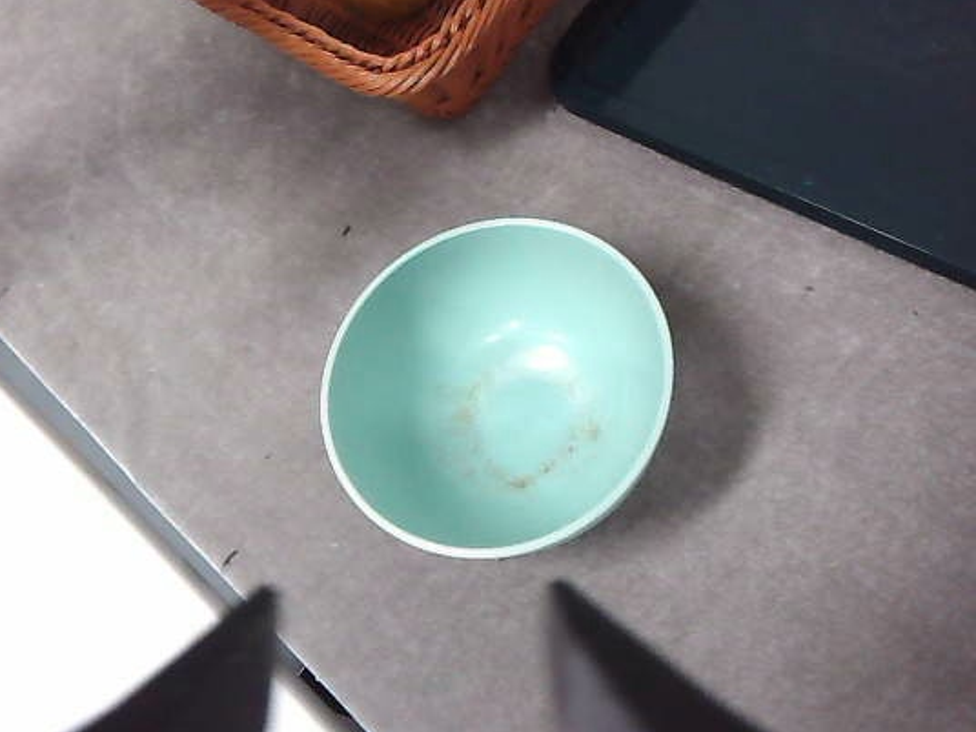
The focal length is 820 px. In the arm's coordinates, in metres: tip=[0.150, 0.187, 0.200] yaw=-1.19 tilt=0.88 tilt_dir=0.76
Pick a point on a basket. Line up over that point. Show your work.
Basket: pixel (439, 66)
Spot straight below the gripper: (624, 708)
Offset right in the picture ≈ -0.035 m
Offset up in the picture ≈ 0.227 m
Picture right, in the arm's axes = (cos(yaw), sin(yaw)) = (cos(-1.19), sin(-1.19)) = (0.372, -0.928)
Picture up, in the arm's axes = (-sin(yaw), cos(yaw)) = (0.928, 0.372)
Move = offset right × picture right + offset up × picture up = -0.035 × (0.372, -0.928) + 0.227 × (0.928, 0.372) = (0.198, 0.117) m
Goal = tip + move = (0.150, 0.187) + (0.198, 0.117) = (0.348, 0.304) m
Length of the move = √(0.198² + 0.117²) = 0.230 m
Already lined up (within 0.02 m)? 0.230 ≥ 0.02, so no
